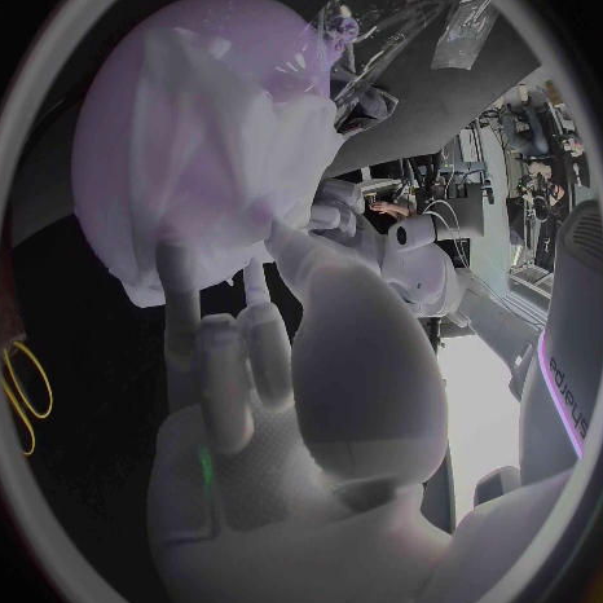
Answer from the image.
How much more distant than the spot at (410, 141) is the spot at (158, 313)? The spot at (158, 313) is farther by 12.2 cm.
How far apart are the spot at (410, 141) and the spot at (421, 150) in real space, point to point? Around 10.5 cm, point to point.
Report the point-to-point distance between the spot at (391, 183) and the spot at (158, 313). 159.1 cm
Is it the spot at (391, 183) or the spot at (159, 322) that's farther from the camera? Looks like the spot at (391, 183).
the spot at (421, 150) further than 80 cm from cam No.
